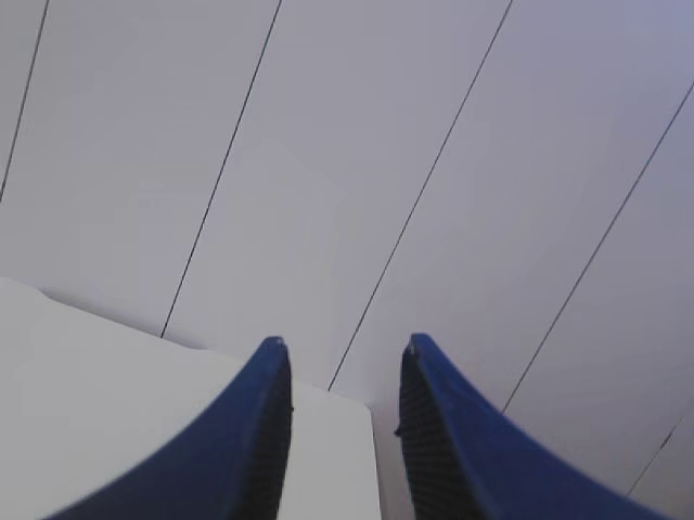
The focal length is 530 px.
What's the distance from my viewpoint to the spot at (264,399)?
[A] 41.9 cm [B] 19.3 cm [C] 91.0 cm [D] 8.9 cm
[D]
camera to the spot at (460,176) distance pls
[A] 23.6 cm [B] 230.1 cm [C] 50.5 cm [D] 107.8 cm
[D]
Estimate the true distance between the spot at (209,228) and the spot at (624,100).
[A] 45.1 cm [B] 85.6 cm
[B]
